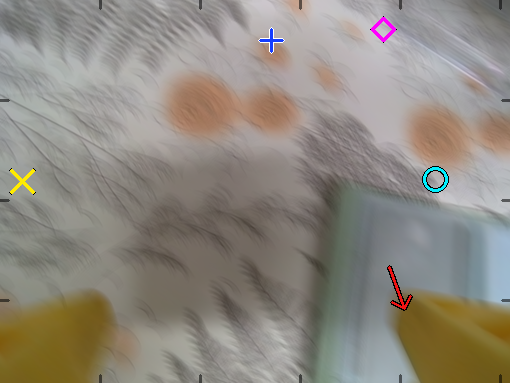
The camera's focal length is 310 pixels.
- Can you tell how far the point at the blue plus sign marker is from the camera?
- approximately 19.5 centimetres
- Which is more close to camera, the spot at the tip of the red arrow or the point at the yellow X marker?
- the spot at the tip of the red arrow
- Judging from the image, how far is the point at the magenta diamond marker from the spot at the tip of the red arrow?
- approximately 18.7 centimetres
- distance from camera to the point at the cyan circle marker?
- approximately 18.5 centimetres
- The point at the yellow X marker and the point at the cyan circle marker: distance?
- approximately 23.0 centimetres
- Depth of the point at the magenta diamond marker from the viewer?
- approximately 20.6 centimetres
